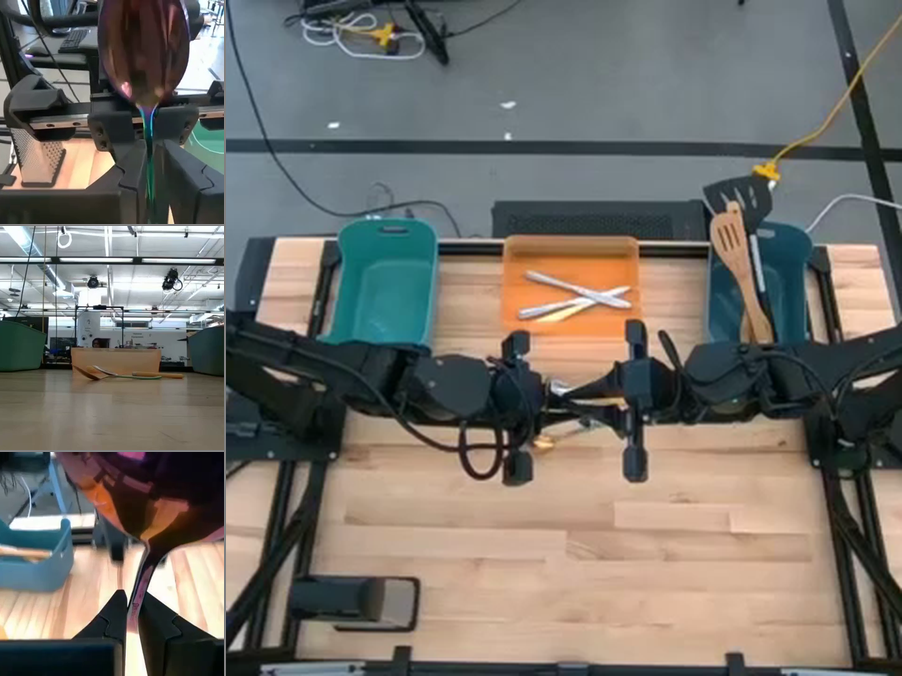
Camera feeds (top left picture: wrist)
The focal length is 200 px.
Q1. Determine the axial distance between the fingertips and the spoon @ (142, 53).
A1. 0.006 meters

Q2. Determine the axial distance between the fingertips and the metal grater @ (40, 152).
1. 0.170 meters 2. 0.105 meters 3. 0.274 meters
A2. 3. 0.274 meters

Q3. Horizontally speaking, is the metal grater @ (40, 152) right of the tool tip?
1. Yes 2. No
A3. 2. No

